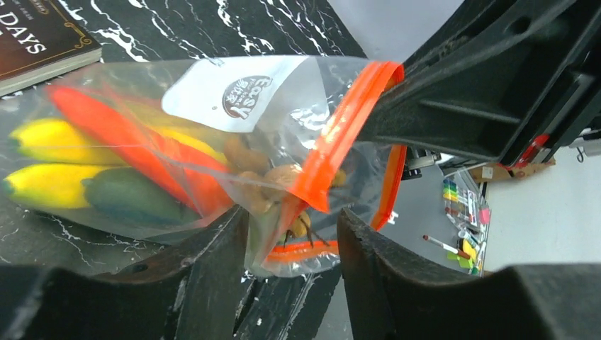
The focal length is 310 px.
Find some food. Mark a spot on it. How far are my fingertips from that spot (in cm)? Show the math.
Where the fingertips would meet: pixel (290, 211), depth ≈ 14.9 cm
Food: pixel (45, 187), depth ≈ 22.2 cm
Forward = object depth − fingertip depth = 22.2 − 14.9 = 7.3 cm
Right of the fingertips ≈ -18.2 cm
Down from the fingertips ≈ -0.8 cm
Total distance = √(forward² + right² + down²) = √(7.3² + (-18.2)² + (-0.8)²) = 19.6 cm
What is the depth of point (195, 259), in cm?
8.0
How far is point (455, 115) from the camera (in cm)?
15.1
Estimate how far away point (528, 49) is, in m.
0.134
